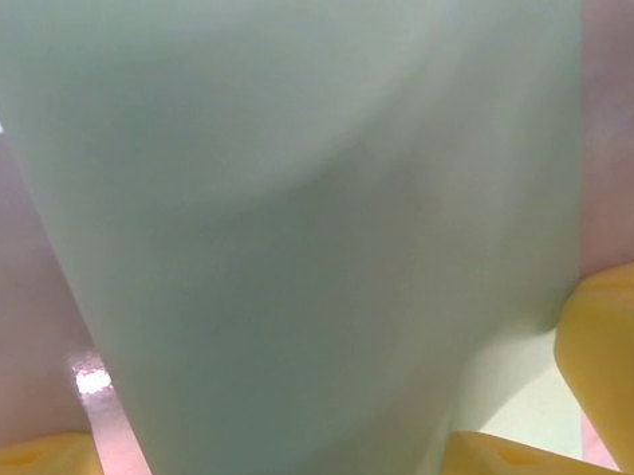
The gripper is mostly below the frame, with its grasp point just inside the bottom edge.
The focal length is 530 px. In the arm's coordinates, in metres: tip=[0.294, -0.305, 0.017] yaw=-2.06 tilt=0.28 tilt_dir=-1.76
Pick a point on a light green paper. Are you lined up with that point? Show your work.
Light green paper: pixel (299, 150)
Going straight down, the gripper lands at: (270, 455)
Error right in the picture ≈ 0.004 m
Error up in the picture ≈ 0.053 m
Picture right, in the arm's axes = (cos(yaw), sin(yaw)) = (cos(-2.06), sin(-2.06)) = (-0.470, -0.883)
Picture up, in the arm's axes = (-sin(yaw), cos(yaw)) = (0.883, -0.470)
Move = error right × picture right + error up × picture up = 0.004 × (-0.470, -0.883) + 0.053 × (0.883, -0.470) = (0.045, -0.028) m
Goal = tip + move = (0.294, -0.305) + (0.045, -0.028) = (0.339, -0.333) m
Distance to move = √(0.045² + (-0.028)²) = 0.053 m
Lined up (within 0.02 m)? 0.053 ≥ 0.02, so no
